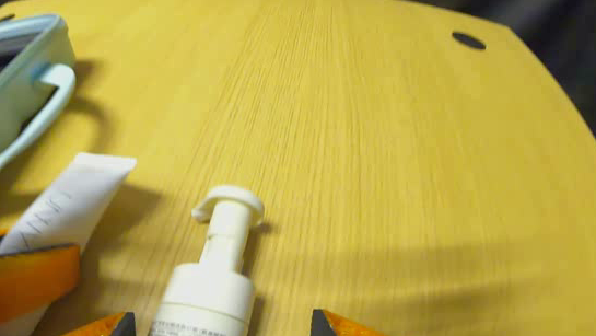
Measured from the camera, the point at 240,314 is 15.7 cm away.
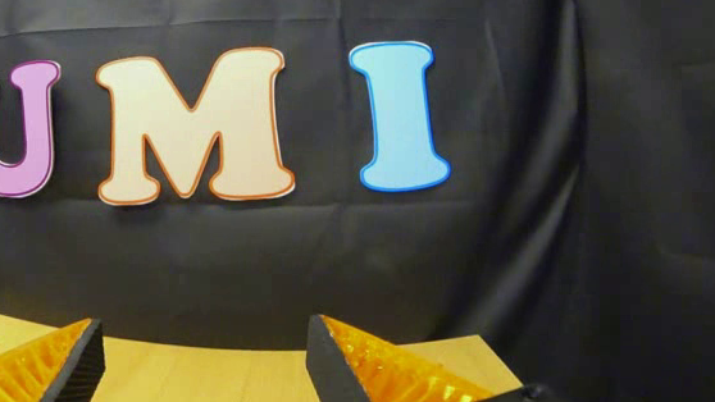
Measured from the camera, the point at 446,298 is 84.2 cm away.
